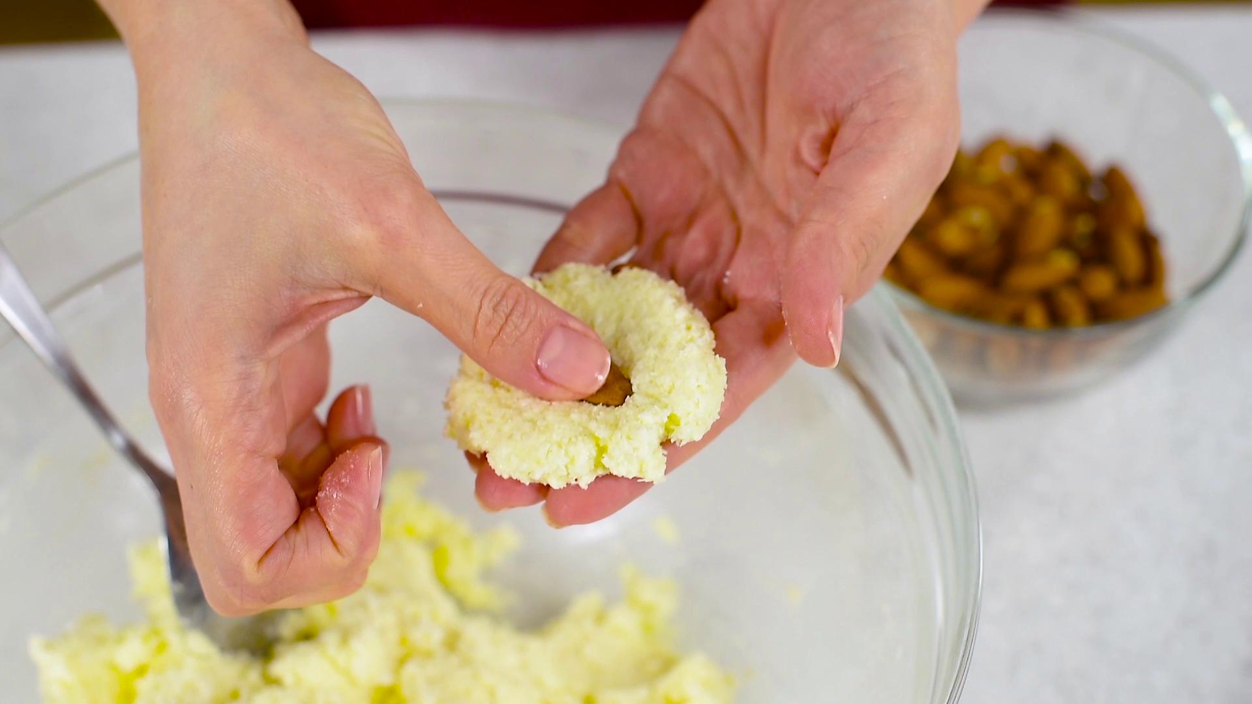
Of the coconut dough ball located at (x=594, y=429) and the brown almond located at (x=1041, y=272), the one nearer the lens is the coconut dough ball.
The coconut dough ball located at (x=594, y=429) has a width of 5.7 centimeters.
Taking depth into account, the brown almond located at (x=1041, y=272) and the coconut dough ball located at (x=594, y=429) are 16.8 centimeters apart.
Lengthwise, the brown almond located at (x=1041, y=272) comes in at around 2.3 centimeters.
